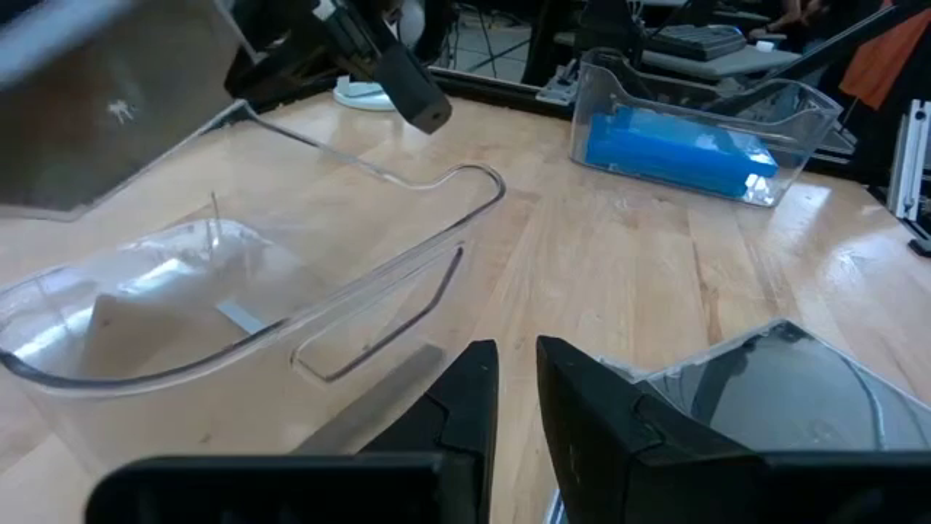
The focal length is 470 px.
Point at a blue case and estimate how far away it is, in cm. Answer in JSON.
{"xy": [658, 146], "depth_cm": 52.2}
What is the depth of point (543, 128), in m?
0.670
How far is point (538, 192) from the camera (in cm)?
48.0
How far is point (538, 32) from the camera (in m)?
1.060
